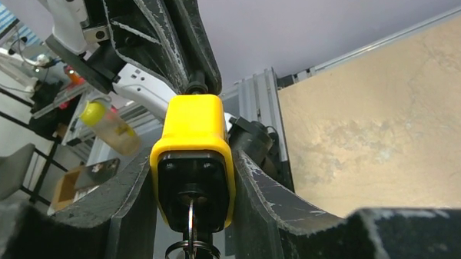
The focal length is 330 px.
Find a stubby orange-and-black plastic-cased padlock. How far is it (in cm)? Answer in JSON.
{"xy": [190, 159], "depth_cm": 10.8}
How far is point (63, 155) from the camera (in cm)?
284.5
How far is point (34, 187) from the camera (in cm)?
262.4
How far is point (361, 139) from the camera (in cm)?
54.7
